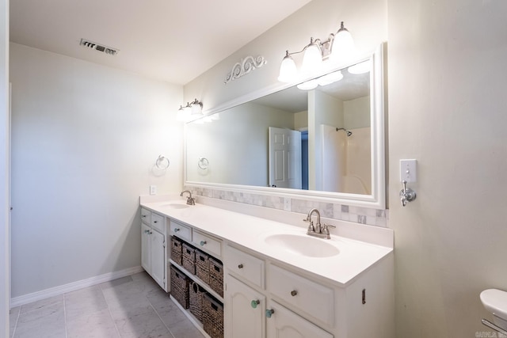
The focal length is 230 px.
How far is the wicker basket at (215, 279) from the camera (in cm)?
154.2
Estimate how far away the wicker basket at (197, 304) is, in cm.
176.4
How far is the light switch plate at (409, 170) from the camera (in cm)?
115.0
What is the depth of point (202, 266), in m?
1.68
